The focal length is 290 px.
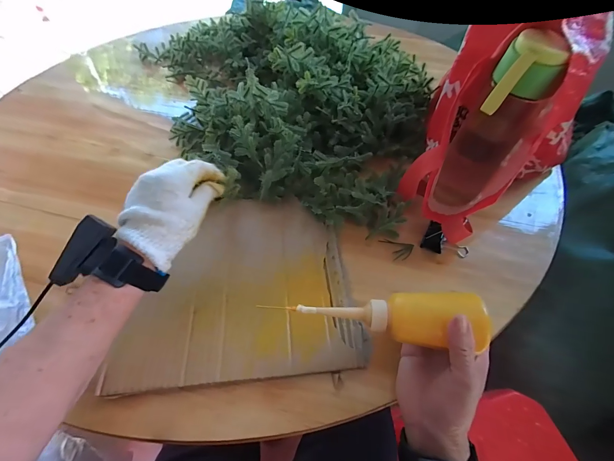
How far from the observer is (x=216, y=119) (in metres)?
0.477

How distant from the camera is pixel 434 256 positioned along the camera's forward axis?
0.396 metres

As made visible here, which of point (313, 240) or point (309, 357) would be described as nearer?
point (309, 357)

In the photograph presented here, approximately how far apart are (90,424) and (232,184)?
0.290 m

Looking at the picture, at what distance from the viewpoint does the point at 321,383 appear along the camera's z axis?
1.004ft

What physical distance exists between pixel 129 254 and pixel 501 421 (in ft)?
2.184

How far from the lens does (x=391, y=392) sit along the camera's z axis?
0.300 metres

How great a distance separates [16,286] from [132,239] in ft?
0.626

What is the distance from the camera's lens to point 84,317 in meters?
0.257

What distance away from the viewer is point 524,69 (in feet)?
0.927

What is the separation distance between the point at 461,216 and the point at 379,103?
0.250 m

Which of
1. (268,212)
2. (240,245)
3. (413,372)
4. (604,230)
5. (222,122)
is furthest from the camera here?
(604,230)

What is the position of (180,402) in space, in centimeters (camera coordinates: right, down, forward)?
(-12.9, 17.6, 29.5)

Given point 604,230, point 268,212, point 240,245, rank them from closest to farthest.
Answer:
point 240,245
point 268,212
point 604,230

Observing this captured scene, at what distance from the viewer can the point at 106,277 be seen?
0.271 m

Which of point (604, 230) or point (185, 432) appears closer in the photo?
point (185, 432)

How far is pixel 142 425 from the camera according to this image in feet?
0.944

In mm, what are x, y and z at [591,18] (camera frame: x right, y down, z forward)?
(277, -206, 281)

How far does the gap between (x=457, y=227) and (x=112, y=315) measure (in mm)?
395

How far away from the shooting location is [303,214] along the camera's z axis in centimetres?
43.2

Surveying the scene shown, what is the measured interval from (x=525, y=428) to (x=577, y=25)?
61.6 cm

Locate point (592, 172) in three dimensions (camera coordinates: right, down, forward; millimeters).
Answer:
(562, -113, 569)

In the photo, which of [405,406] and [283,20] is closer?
[405,406]
